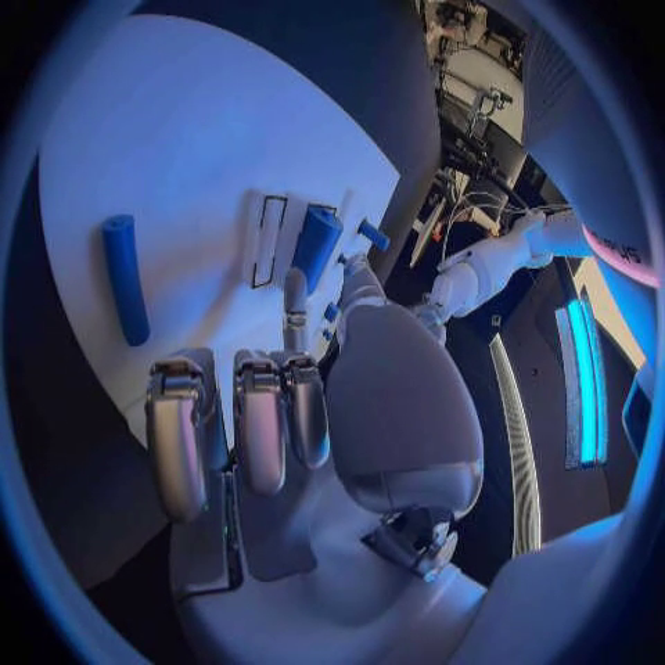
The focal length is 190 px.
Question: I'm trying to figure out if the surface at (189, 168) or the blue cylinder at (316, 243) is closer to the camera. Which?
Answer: surface at (189, 168)

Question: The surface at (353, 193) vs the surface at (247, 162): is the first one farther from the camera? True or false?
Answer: true

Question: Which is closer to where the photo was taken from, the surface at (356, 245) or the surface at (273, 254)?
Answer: surface at (273, 254)

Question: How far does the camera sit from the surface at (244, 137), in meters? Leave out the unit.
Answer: 0.074

